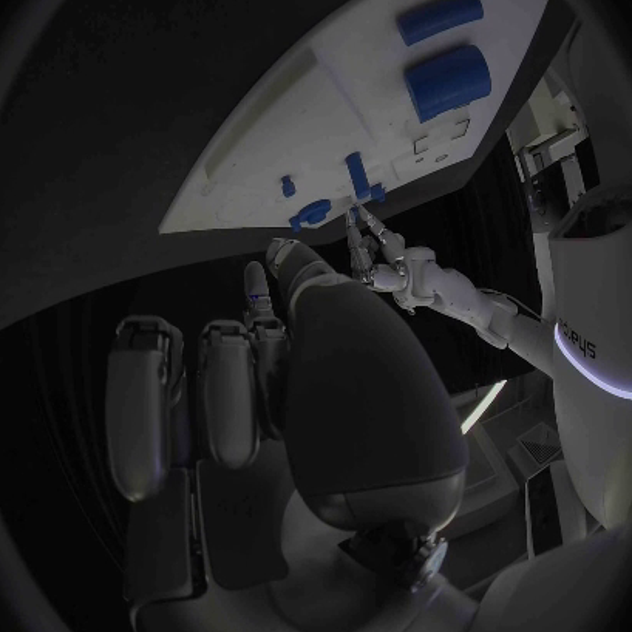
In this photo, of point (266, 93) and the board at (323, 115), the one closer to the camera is point (266, 93).
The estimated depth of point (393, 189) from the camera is 15 in.
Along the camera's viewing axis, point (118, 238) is 6 in out.
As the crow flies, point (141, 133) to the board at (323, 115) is 5 in.
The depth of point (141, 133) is 3 in.
